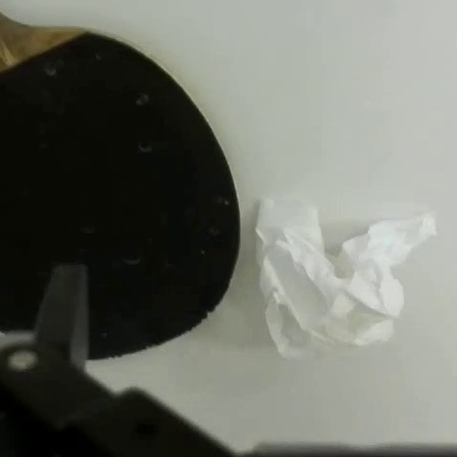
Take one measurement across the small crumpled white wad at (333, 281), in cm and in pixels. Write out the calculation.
True span ≈ 5.7 cm
Opposite edges: (259, 274), (402, 289)
Span in the image = √((402 − 259)² + (289 − 274)²) = 144 px
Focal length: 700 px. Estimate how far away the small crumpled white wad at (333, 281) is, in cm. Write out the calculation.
Depth = focal length × true span / span in the image = 700 × 5.7 / 144 = 27.7 cm
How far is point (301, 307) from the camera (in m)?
0.285
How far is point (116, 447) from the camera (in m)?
0.087
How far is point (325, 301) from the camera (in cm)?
27.6
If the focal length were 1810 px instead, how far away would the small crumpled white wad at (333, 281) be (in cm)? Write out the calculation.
Depth = focal length × true span / span in the image = 1810 × 5.7 / 144 = 71.6 cm
